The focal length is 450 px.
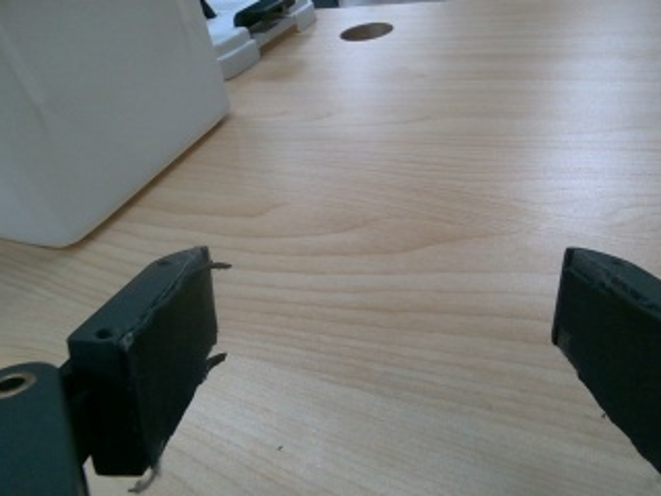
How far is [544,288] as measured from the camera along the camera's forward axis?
0.542 ft

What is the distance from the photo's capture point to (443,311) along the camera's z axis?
0.166 meters

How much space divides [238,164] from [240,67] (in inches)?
6.85

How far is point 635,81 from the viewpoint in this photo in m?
0.273

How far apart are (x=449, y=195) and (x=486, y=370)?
10.0cm

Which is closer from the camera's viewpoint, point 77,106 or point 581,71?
point 77,106

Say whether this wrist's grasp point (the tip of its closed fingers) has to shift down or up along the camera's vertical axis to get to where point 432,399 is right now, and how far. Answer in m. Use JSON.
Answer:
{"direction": "down", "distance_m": 0.039}

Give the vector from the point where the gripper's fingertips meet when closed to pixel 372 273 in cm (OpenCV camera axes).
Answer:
(0.5, 0.2, 7.5)

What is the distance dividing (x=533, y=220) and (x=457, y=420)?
0.336 feet

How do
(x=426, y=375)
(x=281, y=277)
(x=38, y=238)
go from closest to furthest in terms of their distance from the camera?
1. (x=426, y=375)
2. (x=281, y=277)
3. (x=38, y=238)

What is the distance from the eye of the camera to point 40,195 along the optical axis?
217 millimetres

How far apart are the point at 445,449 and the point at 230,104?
27.6 centimetres

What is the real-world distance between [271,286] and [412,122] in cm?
15.2

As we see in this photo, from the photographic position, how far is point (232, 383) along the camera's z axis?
0.158 m

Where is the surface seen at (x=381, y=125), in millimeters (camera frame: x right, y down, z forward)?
(33, -79, 286)

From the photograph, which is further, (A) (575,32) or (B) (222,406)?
(A) (575,32)

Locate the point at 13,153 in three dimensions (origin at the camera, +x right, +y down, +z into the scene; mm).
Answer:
(-142, -42, 205)

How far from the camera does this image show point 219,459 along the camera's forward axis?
13.8 cm

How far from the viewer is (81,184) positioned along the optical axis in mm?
233

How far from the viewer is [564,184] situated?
0.684 ft

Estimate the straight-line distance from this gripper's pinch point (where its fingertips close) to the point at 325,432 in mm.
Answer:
58

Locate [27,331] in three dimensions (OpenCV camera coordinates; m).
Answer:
(-0.131, 0.036, 0.198)

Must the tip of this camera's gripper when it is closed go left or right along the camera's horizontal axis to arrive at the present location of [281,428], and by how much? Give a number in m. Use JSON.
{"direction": "left", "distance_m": 0.029}

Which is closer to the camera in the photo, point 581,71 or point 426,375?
point 426,375

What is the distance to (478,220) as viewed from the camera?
201 mm

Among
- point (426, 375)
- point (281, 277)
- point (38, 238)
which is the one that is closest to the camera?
point (426, 375)

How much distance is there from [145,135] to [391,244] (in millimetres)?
162
